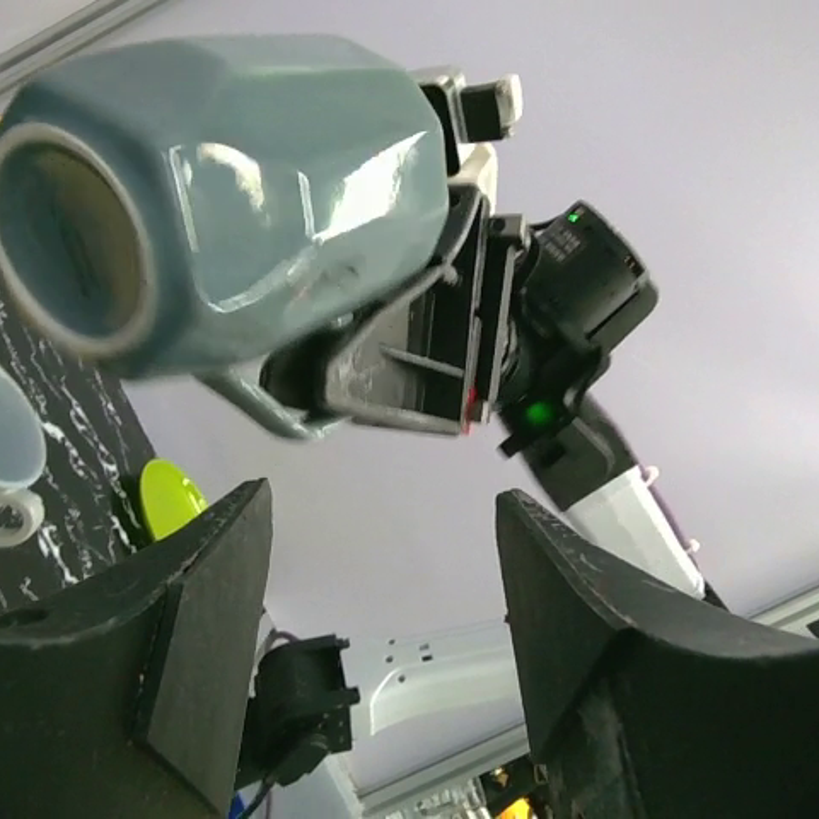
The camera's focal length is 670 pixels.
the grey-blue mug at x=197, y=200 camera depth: 13 cm
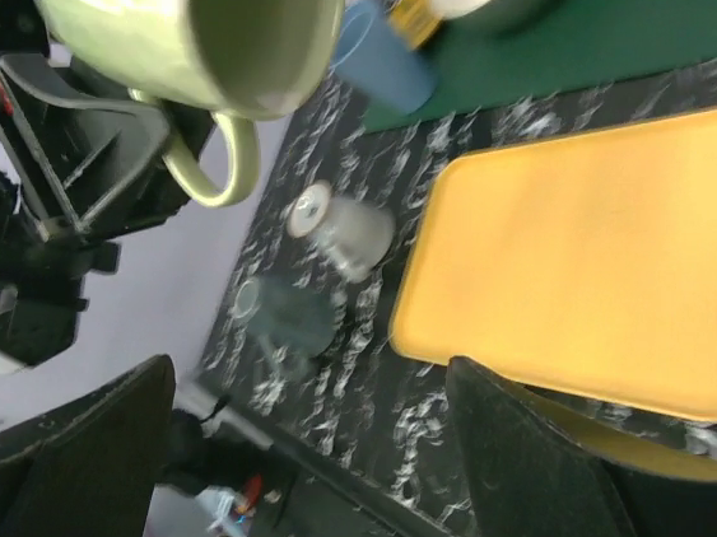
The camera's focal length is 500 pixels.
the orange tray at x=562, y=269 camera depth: 41 cm
